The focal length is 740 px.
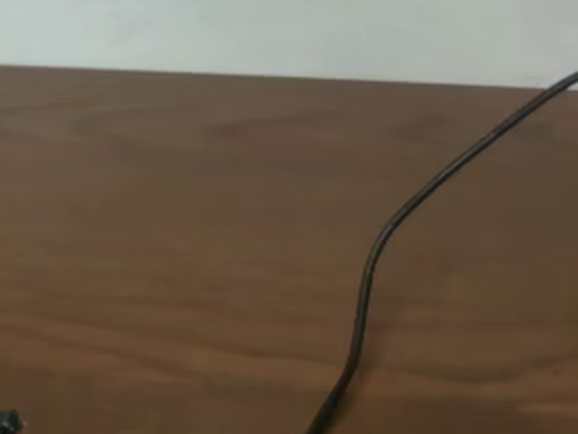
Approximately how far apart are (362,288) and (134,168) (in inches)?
8.07

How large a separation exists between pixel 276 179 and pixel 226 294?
0.395 feet

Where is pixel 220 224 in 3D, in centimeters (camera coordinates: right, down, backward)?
(-4.0, 0.4, -44.3)

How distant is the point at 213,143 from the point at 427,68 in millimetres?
200

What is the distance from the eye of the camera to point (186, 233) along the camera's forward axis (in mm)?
437

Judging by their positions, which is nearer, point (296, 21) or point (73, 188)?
point (73, 188)

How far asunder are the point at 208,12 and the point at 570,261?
0.360 m

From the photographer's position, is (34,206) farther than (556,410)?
Yes

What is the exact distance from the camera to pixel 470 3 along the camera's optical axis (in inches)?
22.43

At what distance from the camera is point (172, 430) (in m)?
0.316

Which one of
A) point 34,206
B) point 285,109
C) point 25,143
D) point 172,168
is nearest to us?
point 34,206

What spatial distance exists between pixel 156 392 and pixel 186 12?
14.66 inches

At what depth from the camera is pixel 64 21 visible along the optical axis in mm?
633

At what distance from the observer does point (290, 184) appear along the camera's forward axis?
48.1cm

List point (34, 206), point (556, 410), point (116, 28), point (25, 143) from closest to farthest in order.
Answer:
point (556, 410), point (34, 206), point (25, 143), point (116, 28)

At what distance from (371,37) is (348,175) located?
0.543 feet

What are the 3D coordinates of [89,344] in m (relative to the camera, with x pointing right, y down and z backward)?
(-0.096, 0.061, -0.362)

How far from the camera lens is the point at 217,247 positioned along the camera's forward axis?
42.5 cm

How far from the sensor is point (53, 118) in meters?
0.572

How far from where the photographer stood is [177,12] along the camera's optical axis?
0.612 metres

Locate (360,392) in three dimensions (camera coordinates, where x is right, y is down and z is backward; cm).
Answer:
(3.2, 7.8, -33.1)

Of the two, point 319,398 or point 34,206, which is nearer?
point 319,398

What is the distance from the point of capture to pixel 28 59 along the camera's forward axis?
0.660 meters
